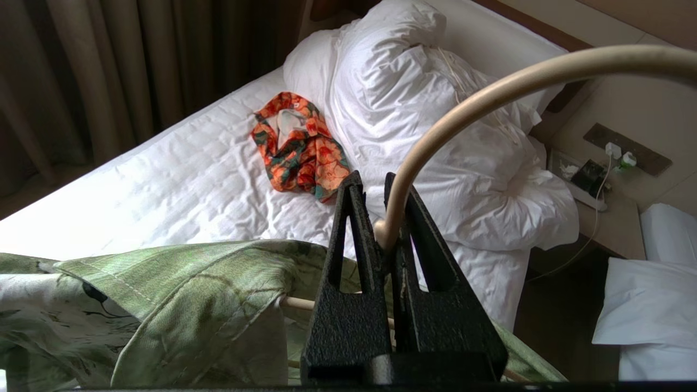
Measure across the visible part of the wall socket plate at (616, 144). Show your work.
Actual size: about 37.1 cm
Endpoints: (589, 130), (665, 169)
Size in the image = sqrt((665 - 589)^2 + (169 - 130)^2) = 85 px
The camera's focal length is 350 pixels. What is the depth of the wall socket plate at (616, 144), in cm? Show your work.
Distance from the camera = focal length * actual size / size in the image = 350 * 37.1 / 85 = 152.8 cm
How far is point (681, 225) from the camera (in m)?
1.537
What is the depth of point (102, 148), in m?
1.621
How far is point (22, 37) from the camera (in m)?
1.365
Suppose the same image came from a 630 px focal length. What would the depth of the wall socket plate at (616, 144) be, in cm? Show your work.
Distance from the camera = focal length * actual size / size in the image = 630 * 37.1 / 85 = 275.0 cm
